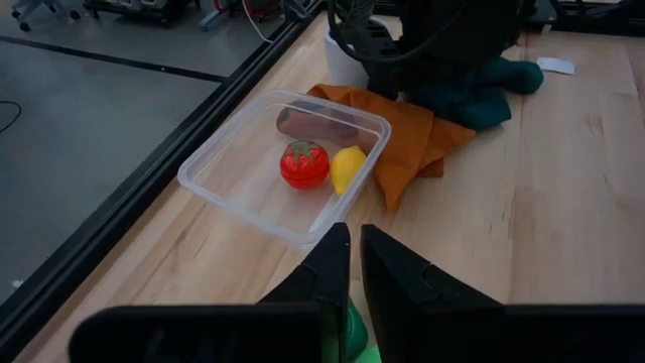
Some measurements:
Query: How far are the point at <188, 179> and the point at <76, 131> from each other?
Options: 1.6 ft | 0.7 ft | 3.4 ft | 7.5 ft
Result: 7.5 ft
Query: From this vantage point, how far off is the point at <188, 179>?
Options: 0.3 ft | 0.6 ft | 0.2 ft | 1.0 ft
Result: 1.0 ft
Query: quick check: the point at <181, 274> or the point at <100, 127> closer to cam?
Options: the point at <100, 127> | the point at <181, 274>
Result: the point at <181, 274>
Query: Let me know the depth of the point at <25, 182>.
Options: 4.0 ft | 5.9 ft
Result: 5.9 ft
